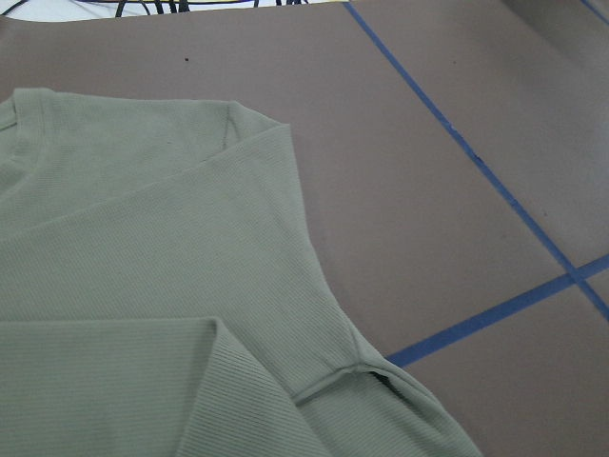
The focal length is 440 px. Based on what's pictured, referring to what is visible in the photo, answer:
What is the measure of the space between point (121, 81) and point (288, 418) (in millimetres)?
313

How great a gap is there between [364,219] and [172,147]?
16.3cm

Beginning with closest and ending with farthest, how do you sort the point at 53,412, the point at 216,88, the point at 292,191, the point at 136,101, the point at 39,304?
the point at 53,412, the point at 39,304, the point at 292,191, the point at 136,101, the point at 216,88

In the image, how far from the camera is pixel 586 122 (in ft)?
1.578

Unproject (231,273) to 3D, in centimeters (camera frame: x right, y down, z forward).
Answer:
(-4.9, 2.9, 29.7)

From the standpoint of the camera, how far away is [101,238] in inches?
11.60

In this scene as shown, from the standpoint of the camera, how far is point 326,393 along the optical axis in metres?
0.262

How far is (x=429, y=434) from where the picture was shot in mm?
257

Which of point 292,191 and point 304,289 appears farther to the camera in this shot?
point 292,191

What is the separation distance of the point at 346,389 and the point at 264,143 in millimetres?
205

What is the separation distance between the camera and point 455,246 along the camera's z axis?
0.347 m

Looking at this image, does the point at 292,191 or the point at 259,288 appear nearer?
the point at 259,288

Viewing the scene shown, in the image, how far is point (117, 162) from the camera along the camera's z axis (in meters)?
0.334

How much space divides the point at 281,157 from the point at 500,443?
0.252 metres

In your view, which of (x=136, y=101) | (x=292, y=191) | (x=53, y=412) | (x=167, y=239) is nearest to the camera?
(x=53, y=412)

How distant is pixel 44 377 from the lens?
0.239 m

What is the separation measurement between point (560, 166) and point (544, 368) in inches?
8.69

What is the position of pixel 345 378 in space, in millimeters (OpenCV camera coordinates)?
(25, 90, 269)

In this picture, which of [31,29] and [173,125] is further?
[31,29]

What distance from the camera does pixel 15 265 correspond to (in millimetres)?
273

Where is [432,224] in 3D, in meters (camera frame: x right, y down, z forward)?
(0.102, -0.005, 0.356)

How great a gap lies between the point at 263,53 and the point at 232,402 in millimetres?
341

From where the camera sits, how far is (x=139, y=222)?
1.008 ft
